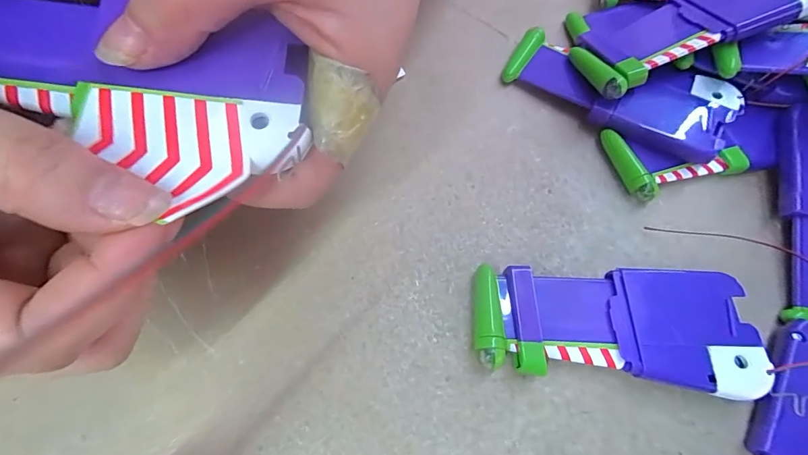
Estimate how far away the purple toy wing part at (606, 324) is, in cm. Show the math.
Edges: (471, 305), (763, 341)
Physical span ≈ 12.8 cm
Apparent span = √((763 − 471)² + (341 − 305)²) = 294 px
Focal length ≈ 410 px
Depth = focal length × physical span / apparent span = 410 × 12.8 / 294 = 17.9 cm
